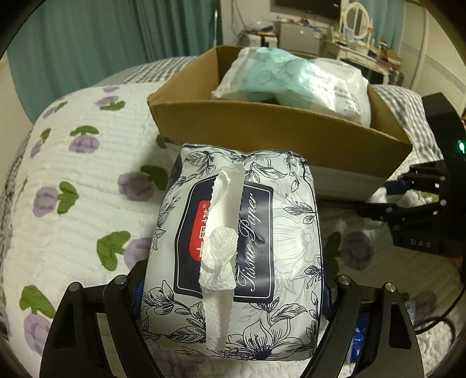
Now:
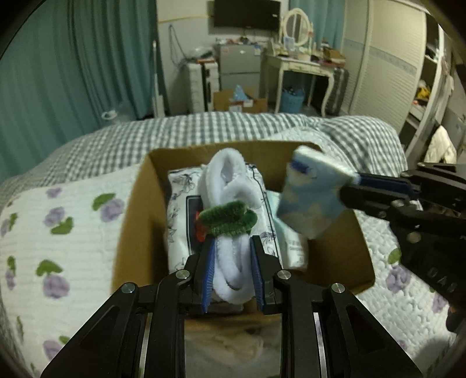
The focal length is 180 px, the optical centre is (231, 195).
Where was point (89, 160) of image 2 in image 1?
[150, 74]
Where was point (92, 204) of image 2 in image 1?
[147, 96]
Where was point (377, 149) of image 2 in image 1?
[413, 110]
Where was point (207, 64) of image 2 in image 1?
[266, 38]
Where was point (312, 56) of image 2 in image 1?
[370, 51]
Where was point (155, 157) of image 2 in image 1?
[221, 51]
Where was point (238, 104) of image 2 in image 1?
hidden
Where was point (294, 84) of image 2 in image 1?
hidden
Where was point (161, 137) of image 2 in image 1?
hidden
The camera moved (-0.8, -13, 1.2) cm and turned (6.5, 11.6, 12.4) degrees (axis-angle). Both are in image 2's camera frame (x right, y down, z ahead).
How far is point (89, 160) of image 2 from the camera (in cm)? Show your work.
Same point in image 1: (150, 74)
Lens distortion: too large to triangulate
Depth: about 30.0 cm
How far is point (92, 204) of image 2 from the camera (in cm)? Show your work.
Same point in image 1: (147, 96)
Lens distortion: too large to triangulate
Depth: about 24.1 cm
